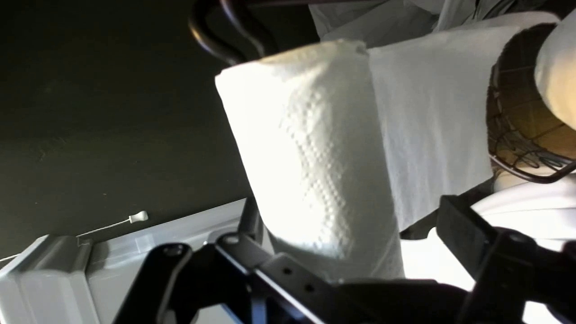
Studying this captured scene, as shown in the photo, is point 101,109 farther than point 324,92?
Yes

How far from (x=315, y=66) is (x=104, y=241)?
0.506m

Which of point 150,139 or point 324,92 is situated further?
point 150,139

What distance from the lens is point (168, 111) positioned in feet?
1.824

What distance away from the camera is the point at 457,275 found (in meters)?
0.334

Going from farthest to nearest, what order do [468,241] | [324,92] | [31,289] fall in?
[31,289] → [468,241] → [324,92]

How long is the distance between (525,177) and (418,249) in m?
0.140

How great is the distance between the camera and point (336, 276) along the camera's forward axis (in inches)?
4.94

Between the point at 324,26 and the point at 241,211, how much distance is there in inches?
15.07

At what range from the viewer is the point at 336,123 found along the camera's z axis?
0.111 metres

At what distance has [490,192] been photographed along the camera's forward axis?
37.5 cm

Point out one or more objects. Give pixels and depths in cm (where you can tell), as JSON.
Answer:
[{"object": "curved dark wire holder", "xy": [219, 48]}, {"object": "white embossed toilet-paper roll", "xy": [319, 148], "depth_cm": 11.3}, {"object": "loose white sheet", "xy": [432, 121]}]

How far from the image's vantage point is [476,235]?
12.8cm

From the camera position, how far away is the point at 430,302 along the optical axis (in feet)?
0.291

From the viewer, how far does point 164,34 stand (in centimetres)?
55.0

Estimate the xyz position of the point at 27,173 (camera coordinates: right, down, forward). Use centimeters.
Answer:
(-37.5, 1.4, 47.5)

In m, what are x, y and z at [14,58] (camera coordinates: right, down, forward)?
(-0.388, -0.149, 0.467)

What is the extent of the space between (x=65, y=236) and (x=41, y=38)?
29.0 cm
